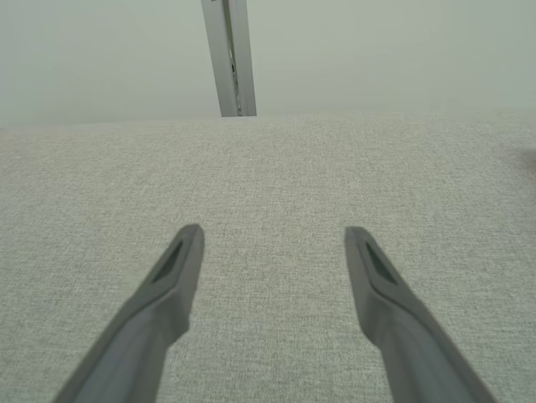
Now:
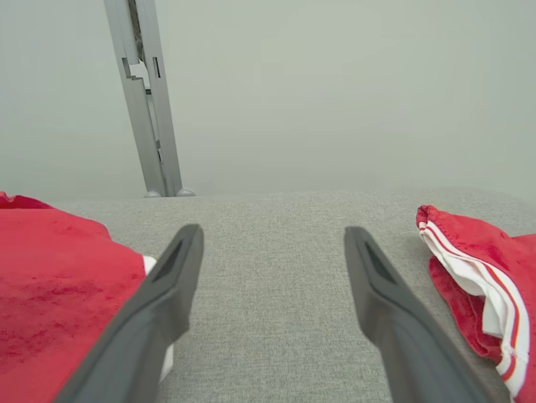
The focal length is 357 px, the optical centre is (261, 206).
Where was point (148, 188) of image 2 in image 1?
[222, 117]
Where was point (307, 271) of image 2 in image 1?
[413, 175]
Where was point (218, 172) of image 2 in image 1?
[293, 101]
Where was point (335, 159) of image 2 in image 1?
[421, 87]
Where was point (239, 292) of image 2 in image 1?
[343, 190]
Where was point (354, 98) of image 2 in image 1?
[450, 17]
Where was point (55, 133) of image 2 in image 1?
[135, 58]
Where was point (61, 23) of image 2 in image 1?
out of view
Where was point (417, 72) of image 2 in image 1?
out of view
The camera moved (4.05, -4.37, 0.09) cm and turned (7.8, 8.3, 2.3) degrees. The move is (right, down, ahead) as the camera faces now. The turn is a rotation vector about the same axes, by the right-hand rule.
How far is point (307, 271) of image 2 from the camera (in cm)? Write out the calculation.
In image 1: (413, 175)
Lens distortion: small
With the camera's turn undone = (413, 175) rotated by (-7.8, -8.3, -2.3) degrees = (354, 219)
Parallax in y = 219 - 271 = -52 px
Pixels from centre = 219 - 206 = 13 px
Depth = (focal length · move down - pixels from centre · move ahead) / parallax = (357 · (-4.37) - 13 · 0.09) / (-52) = (-1560.09 - 1.17) / (-52) = -1561.26 / (-52) = 30.0 cm
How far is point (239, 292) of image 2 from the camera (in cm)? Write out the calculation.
In image 1: (343, 190)
Lens distortion: small
With the camera's turn undone = (343, 190) rotated by (-7.8, -8.3, -2.3) degrees = (290, 236)
Parallax in y = 236 - 292 = -56 px
Pixels from centre = 236 - 206 = 30 px
Depth = (focal length · move down - pixels from centre · move ahead) / parallax = (357 · (-4.37) - 30 · 0.09) / (-56) = (-1560.09 - 2.7) / (-56) = -1562.79 / (-56) = 27.9 cm
